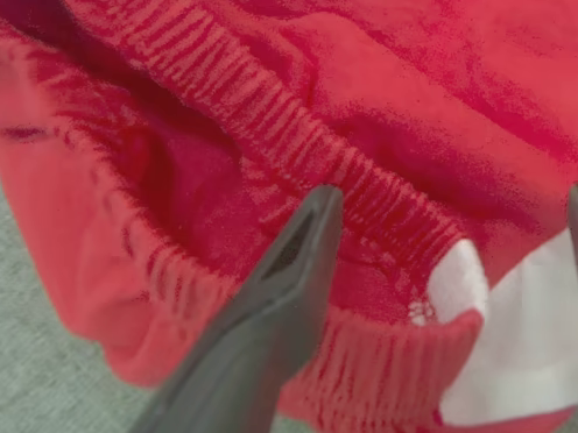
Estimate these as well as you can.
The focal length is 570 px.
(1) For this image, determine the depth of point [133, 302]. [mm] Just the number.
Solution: 123
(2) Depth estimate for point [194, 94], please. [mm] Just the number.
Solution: 127
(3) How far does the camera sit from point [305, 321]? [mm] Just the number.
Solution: 88
